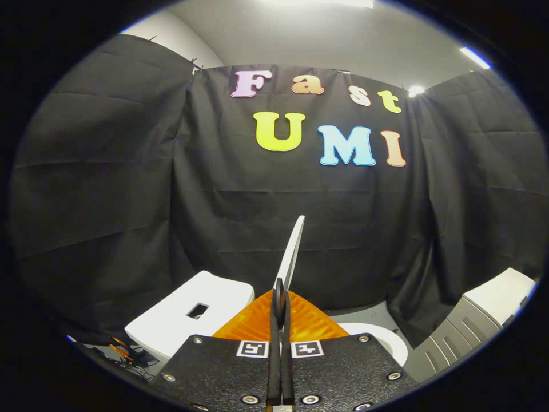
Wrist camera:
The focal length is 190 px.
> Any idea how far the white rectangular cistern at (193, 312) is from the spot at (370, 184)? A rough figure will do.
~114 cm.
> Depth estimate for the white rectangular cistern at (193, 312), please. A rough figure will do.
~32 cm.
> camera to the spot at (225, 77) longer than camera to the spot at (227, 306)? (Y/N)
Y.
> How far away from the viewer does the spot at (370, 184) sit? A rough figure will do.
~105 cm.
